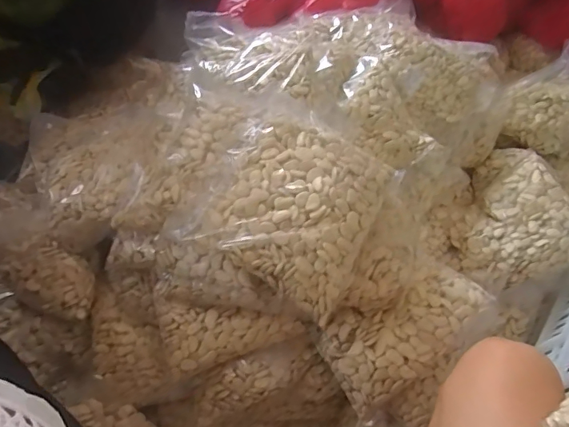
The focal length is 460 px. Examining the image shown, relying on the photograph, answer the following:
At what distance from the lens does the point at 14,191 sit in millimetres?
825

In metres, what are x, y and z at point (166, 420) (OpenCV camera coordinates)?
(-0.171, 0.298, 0.663)

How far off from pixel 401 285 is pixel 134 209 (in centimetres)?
35.6

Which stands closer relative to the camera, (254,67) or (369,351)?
(369,351)

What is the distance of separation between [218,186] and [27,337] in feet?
1.23

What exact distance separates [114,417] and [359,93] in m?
0.58

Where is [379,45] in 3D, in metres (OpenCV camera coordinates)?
(0.164, -0.289, 0.789)

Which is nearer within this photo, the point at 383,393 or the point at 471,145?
the point at 383,393

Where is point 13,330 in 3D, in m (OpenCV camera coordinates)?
(-0.395, 0.171, 0.673)

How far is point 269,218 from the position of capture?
1.739 ft

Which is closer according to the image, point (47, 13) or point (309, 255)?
point (309, 255)

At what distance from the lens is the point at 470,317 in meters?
0.60

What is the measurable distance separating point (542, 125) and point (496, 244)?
28.5cm

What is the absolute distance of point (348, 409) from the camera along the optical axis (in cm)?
66.5

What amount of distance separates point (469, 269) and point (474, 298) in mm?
102

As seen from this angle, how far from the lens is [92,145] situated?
2.283 ft

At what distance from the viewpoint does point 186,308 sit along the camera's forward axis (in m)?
0.60

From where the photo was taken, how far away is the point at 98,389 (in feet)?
2.23

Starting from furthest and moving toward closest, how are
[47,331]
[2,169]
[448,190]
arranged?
[2,169] → [448,190] → [47,331]

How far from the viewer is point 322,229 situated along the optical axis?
52.2 cm

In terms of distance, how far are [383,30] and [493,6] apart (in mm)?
352

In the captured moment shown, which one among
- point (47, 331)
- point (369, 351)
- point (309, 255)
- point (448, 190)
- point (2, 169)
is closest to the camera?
point (309, 255)

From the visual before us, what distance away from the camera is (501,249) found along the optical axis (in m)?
0.70
